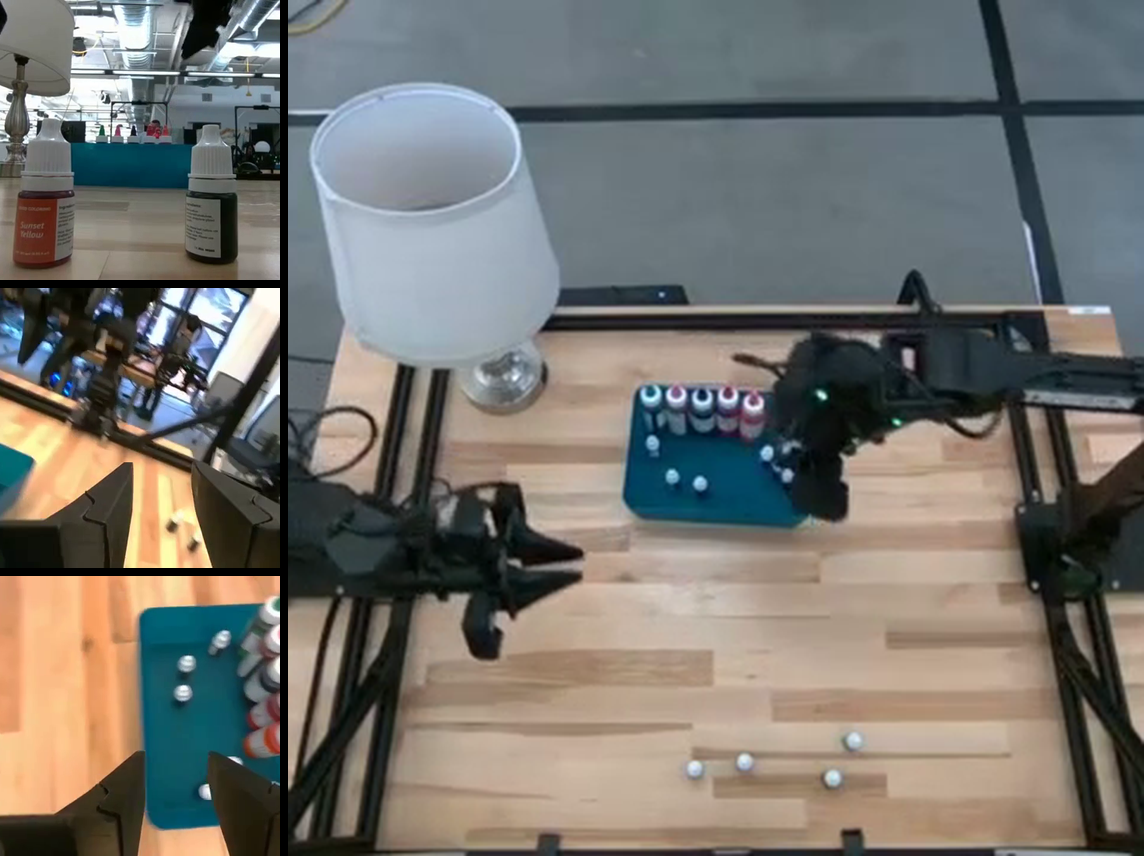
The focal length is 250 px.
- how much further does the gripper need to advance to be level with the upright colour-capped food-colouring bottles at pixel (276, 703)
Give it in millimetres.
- Something like 158 millimetres.
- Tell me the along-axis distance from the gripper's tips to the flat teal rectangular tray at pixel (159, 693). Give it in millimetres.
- 246 millimetres forward.
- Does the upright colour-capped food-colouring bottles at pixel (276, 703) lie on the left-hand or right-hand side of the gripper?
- The upright colour-capped food-colouring bottles at pixel (276, 703)? right.
